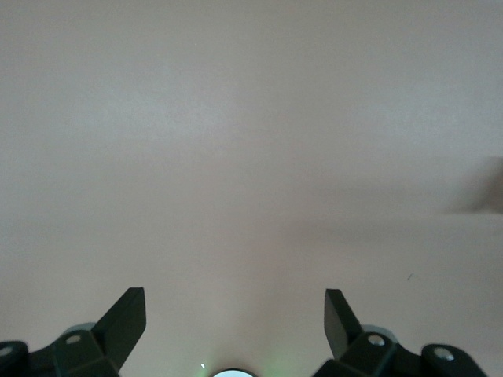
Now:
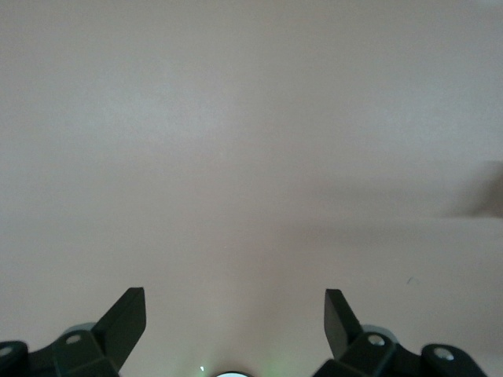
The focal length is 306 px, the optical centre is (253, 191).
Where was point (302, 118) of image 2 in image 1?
[302, 116]
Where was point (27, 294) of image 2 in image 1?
[27, 294]
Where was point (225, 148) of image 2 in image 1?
[225, 145]
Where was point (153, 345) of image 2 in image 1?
[154, 344]
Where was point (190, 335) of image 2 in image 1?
[190, 334]
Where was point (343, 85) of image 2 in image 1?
[342, 81]
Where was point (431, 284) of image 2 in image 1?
[432, 281]
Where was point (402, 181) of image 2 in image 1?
[401, 178]
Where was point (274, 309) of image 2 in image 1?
[275, 307]
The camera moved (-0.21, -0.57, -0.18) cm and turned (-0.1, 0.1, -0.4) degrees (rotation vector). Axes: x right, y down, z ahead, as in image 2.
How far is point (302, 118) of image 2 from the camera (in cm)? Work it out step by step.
Same point in image 1: (302, 116)
Lens distortion: small
Without the rotation = (302, 116) rotated by (0.1, -0.1, 0.4) degrees = (302, 116)
Disparity in y = 116 - 118 = -2 px, too small to triangulate
Estimated depth ~ 62.1 cm
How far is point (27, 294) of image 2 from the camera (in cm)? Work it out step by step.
Same point in image 1: (27, 294)
Lens distortion: small
Without the rotation = (27, 294) rotated by (0.1, -0.1, 0.4) degrees = (26, 292)
Disparity in y = 292 - 294 = -2 px, too small to triangulate
Estimated depth ~ 69.4 cm
